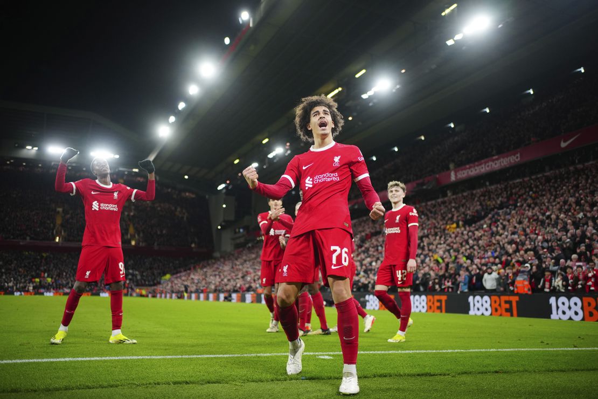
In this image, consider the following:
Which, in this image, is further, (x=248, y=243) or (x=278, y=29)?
(x=248, y=243)

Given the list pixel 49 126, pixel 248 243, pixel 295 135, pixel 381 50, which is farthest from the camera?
pixel 248 243

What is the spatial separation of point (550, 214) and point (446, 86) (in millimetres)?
10330

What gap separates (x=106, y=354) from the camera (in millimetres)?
4660

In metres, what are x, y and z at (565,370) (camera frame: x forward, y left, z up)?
(4.00, -2.41, -1.55)

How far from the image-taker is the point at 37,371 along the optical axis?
356 centimetres

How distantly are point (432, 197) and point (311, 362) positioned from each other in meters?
27.4

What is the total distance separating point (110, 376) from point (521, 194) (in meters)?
22.0

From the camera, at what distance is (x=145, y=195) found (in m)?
6.52

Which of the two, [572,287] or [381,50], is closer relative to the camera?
[572,287]

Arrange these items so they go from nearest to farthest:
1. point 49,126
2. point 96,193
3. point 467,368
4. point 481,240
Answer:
point 467,368 < point 96,193 < point 481,240 < point 49,126

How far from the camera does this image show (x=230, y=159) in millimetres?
42562

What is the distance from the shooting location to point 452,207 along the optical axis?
25.7m

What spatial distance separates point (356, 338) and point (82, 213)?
52.6 metres

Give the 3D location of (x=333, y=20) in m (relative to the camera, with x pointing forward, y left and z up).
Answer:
(20.20, -1.59, 8.16)

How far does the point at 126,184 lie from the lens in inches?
2019

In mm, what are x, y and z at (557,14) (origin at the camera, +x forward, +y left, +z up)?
(18500, -10829, 7719)

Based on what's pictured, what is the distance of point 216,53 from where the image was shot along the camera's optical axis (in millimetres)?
24469

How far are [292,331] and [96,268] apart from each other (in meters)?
3.31

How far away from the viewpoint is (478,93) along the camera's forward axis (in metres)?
26.1

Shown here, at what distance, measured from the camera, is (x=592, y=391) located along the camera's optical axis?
10.3ft

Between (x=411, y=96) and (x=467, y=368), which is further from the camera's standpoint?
(x=411, y=96)

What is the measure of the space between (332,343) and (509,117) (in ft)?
80.1
